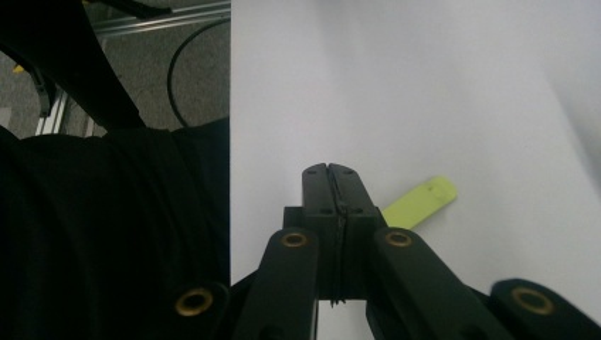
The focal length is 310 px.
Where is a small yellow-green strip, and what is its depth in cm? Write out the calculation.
Location: (421, 203)
Endpoints: (411, 190), (429, 216)
Size in pixels = sqrt((429 - 411)^2 + (216 - 190)^2) = 32 px
Physical size ≈ 1.3 cm
Depth = focal length * physical size / size in pixels = 310 * 1.3 / 32 = 12.6 cm
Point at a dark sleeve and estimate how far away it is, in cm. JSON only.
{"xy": [107, 228], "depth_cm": 19.8}
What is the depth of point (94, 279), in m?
0.17
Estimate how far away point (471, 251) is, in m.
0.13
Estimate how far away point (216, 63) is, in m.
1.09
